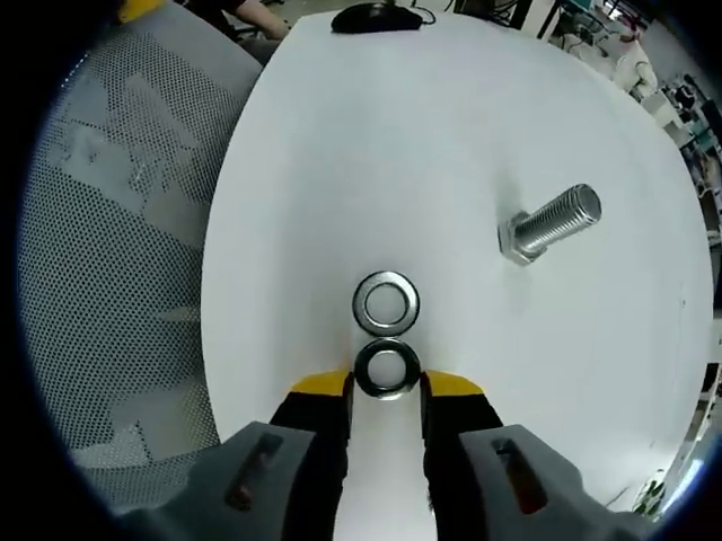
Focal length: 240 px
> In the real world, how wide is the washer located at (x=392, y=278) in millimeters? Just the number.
36
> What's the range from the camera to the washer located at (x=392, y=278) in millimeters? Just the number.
131
